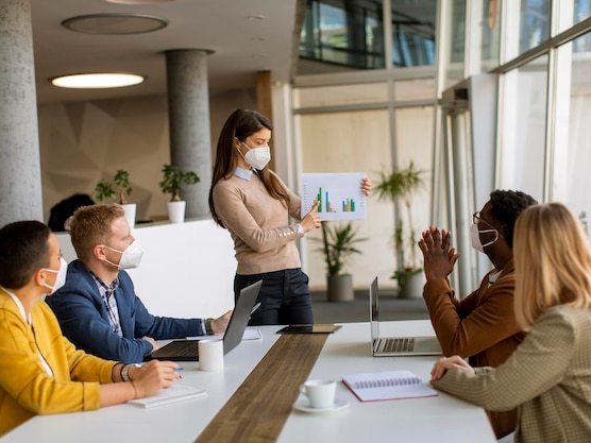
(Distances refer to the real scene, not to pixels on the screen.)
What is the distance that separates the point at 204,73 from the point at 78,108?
5093 millimetres

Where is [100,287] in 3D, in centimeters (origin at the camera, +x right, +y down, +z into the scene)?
(-72, 24, 307)

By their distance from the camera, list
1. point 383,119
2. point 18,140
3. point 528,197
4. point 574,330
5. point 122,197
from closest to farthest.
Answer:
1. point 574,330
2. point 528,197
3. point 18,140
4. point 122,197
5. point 383,119

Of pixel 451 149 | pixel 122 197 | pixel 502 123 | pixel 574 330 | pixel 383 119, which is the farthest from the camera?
pixel 383 119

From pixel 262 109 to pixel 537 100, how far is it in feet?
18.2

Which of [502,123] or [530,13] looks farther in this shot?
[502,123]

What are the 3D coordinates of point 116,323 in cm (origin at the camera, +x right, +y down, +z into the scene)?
(-68, 39, 317)

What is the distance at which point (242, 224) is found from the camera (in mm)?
3836

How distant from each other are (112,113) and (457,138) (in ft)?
20.2

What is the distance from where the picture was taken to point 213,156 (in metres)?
13.4

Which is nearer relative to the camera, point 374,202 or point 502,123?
point 502,123

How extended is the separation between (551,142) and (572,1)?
1.06 metres

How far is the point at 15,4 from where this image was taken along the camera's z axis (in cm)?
521

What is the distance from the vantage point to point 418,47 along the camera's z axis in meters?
11.7

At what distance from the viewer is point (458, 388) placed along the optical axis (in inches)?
90.8

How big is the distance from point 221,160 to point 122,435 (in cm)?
204

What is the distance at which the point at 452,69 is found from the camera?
10.5 metres

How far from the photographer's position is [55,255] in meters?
2.45

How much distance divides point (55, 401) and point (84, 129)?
1180cm

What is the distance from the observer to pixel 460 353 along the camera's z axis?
2704mm

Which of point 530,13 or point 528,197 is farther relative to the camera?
point 530,13

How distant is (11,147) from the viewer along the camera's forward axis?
17.3ft

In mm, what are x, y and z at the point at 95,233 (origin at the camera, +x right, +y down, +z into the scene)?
(-729, 43, 3034)
